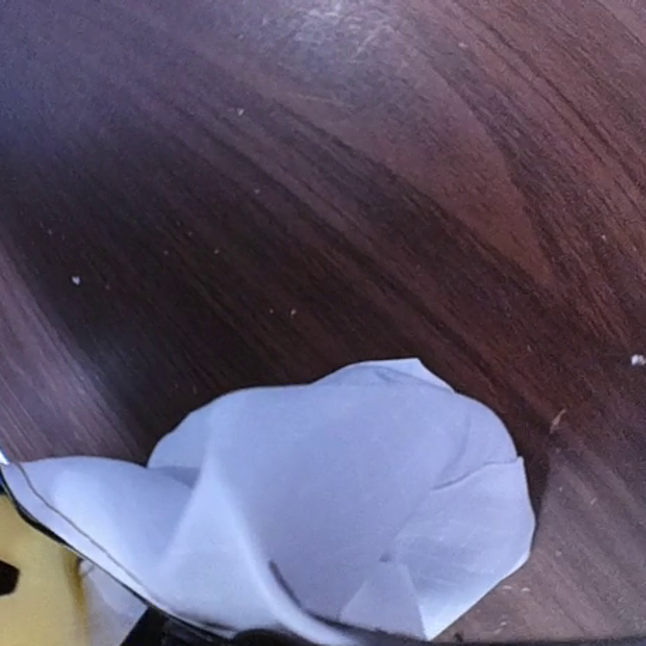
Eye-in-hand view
How far must I translate sideways so my jaws align with the yellow sponge block at (27, 632)? Round it.
Answer: 6 cm to the left
Is it an upward or downward move in the gripper's image to point at the yellow sponge block at (27, 632)?
Answer: down
Please tell me the depth of the yellow sponge block at (27, 632) as seen from the camera. Round it.
Answer: 9 cm
